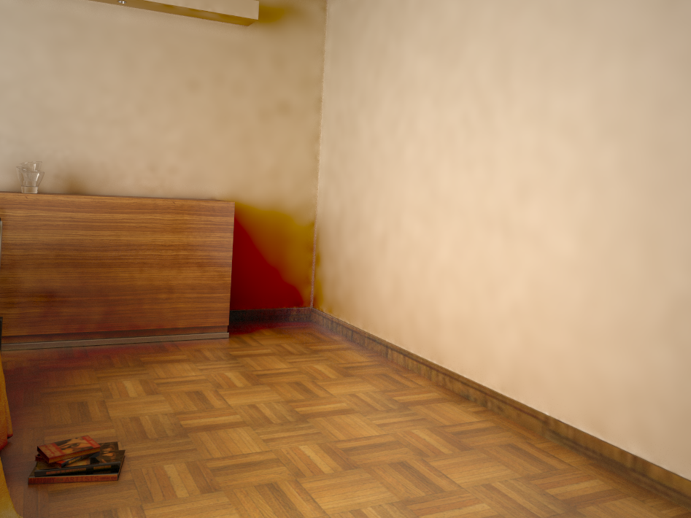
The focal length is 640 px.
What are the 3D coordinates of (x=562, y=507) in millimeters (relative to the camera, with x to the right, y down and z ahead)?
(718, 816, 2229)

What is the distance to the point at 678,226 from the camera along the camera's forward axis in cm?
225

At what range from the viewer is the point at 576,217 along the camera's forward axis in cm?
266

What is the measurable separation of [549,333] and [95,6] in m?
3.43

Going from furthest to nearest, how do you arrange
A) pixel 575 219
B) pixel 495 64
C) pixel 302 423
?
pixel 495 64
pixel 302 423
pixel 575 219

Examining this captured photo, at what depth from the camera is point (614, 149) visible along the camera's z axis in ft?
8.13

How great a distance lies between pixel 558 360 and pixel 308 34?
3.14 m

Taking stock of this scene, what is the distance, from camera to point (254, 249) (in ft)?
15.7

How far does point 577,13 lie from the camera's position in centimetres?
261

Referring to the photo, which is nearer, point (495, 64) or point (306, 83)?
point (495, 64)

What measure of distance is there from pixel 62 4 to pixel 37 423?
8.86 feet

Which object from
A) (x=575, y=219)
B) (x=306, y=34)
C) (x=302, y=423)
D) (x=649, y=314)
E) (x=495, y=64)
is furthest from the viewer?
(x=306, y=34)

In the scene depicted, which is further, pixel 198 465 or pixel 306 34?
pixel 306 34

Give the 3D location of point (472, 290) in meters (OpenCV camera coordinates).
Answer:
(0.64, 0.15, 3.28)

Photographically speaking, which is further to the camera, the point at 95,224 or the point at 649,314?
the point at 95,224

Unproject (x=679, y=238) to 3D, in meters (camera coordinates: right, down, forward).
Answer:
(1.16, -0.07, 2.25)

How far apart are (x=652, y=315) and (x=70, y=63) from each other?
3657mm

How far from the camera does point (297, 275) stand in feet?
16.3

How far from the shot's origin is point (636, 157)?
2389 mm

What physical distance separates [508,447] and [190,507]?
130cm

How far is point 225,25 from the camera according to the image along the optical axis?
4.47 meters

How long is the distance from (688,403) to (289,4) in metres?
3.74

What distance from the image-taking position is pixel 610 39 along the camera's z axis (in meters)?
2.47
